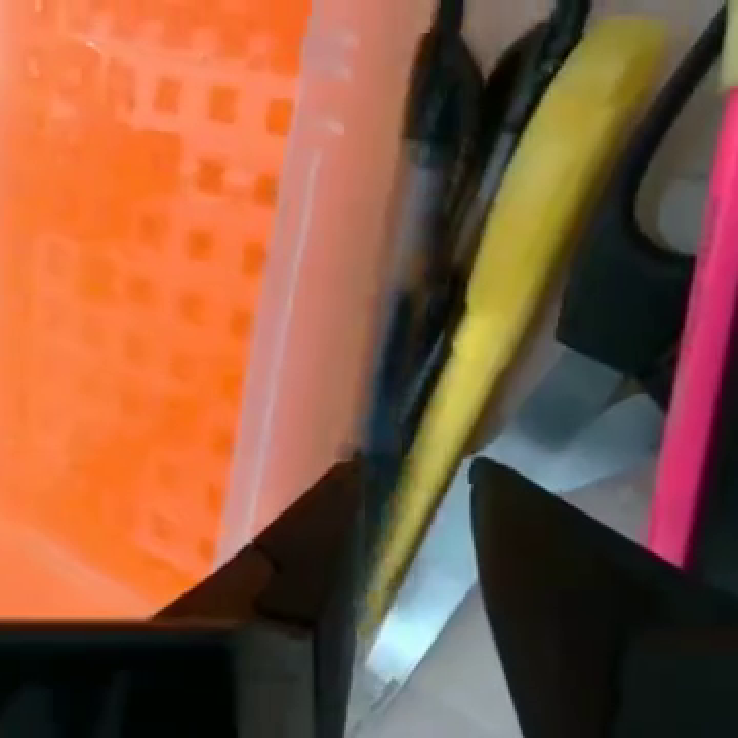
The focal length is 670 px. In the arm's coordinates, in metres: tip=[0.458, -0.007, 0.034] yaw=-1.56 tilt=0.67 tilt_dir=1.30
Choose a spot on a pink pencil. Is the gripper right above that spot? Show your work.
Pink pencil: pixel (716, 308)
Going straight down, the gripper lands at: (451, 466)
Offset right in the image ~ 0.040 m
Offset up in the image ~ 0.032 m
Image right, in the arm's axes = (cos(yaw), sin(yaw)) = (cos(-1.56), sin(-1.56)) = (0.011, -1.000)
Image up, in the arm's axes = (-sin(yaw), cos(yaw)) = (1.000, 0.011)
Move = offset right * image right + offset up * image up = 0.040 * (0.011, -1.000) + 0.032 * (1.000, 0.011) = (0.032, -0.040) m
Goal = tip + move = (0.458, -0.007) + (0.032, -0.040) = (0.490, -0.047) m
Distance to move = sqrt(0.032**2 + (-0.040)**2) = 0.051 m
Lined up (within 0.02 m)? 0.051 >= 0.02, so no
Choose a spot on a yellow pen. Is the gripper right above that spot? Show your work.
Yellow pen: pixel (523, 269)
Going straight down, the gripper lands at: (451, 466)
Offset right in the image ~ 0.010 m
Offset up in the image ~ 0.035 m
Image right, in the arm's axes = (cos(yaw), sin(yaw)) = (cos(-1.56), sin(-1.56)) = (0.011, -1.000)
Image up, in the arm's axes = (-sin(yaw), cos(yaw)) = (1.000, 0.011)
Move = offset right * image right + offset up * image up = 0.010 * (0.011, -1.000) + 0.035 * (1.000, 0.011) = (0.035, -0.010) m
Goal = tip + move = (0.458, -0.007) + (0.035, -0.010) = (0.493, -0.017) m
Distance to move = sqrt(0.035**2 + (-0.010)**2) = 0.036 m
Lined up (within 0.02 m)? 0.036 >= 0.02, so no
